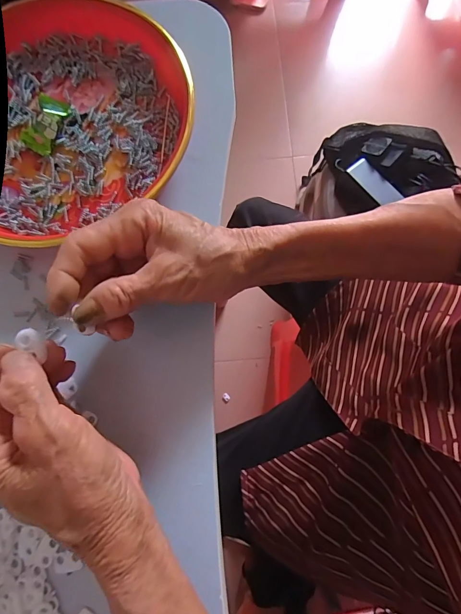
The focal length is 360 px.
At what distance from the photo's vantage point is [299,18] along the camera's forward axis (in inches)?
50.35

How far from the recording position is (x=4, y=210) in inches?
11.25

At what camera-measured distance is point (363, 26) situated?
1.365 m

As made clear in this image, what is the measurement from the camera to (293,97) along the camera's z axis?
1.476 metres

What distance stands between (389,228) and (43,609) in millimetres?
334

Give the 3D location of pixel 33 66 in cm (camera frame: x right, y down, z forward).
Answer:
(-17.1, -20.9, 31.0)

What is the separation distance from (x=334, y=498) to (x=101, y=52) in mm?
474

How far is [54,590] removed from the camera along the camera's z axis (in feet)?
0.746

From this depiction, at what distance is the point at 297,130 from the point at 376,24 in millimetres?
453

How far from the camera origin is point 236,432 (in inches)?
19.62

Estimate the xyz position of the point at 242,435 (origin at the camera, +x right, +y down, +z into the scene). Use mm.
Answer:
(16, 176, 488)

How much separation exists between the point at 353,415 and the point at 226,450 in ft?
0.627

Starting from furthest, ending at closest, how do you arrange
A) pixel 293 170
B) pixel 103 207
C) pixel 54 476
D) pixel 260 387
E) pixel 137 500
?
pixel 293 170
pixel 260 387
pixel 103 207
pixel 137 500
pixel 54 476

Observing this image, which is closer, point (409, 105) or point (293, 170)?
point (293, 170)

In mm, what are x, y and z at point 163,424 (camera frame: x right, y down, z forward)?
(-48, 86, 260)

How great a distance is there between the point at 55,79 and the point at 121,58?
0.196 ft

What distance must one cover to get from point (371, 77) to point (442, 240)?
1529 millimetres

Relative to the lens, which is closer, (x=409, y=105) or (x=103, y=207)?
(x=103, y=207)

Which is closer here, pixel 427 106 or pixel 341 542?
pixel 341 542

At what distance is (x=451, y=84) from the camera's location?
1.433 m

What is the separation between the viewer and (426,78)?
142.5 centimetres

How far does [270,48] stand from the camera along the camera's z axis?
128.9 cm

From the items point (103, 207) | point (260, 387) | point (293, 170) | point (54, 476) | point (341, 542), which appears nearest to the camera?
point (54, 476)
